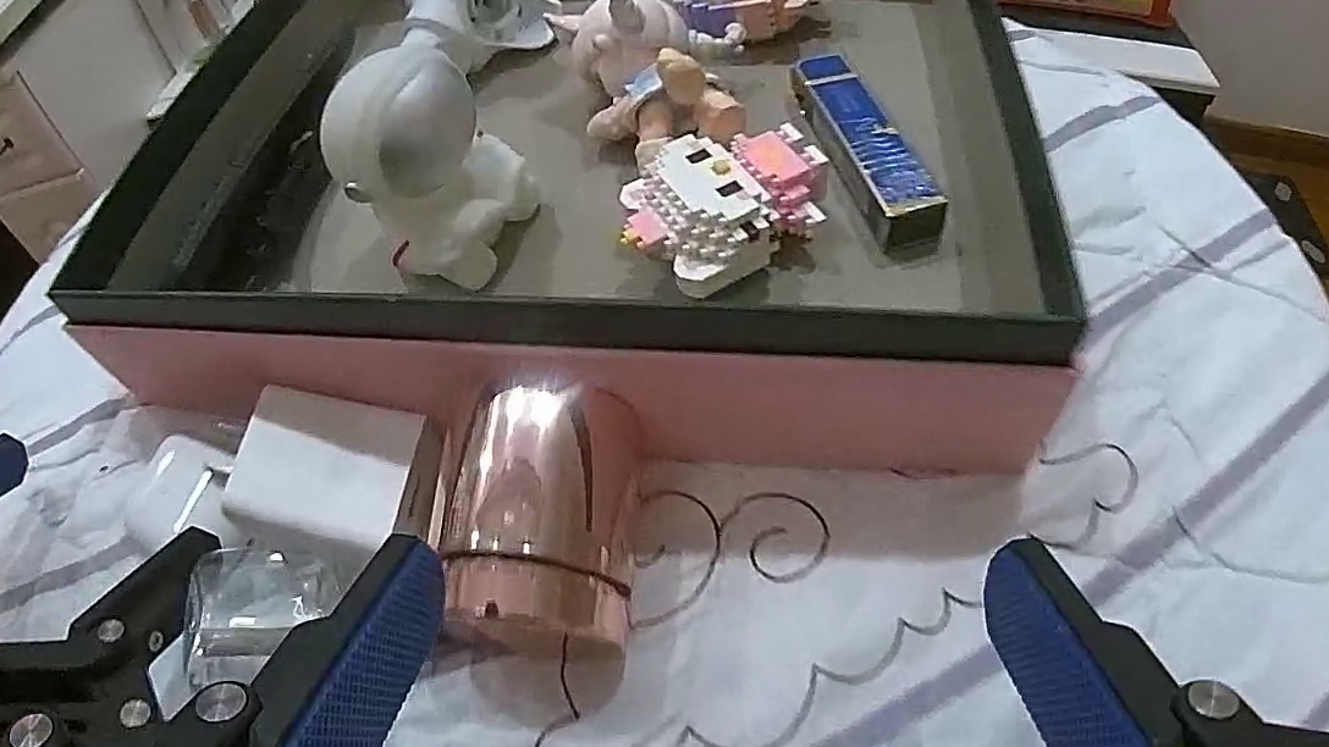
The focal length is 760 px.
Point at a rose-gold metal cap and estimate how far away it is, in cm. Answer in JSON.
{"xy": [536, 558], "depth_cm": 13.8}
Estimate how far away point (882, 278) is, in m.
0.208
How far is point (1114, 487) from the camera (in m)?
0.168
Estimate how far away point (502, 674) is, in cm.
15.7
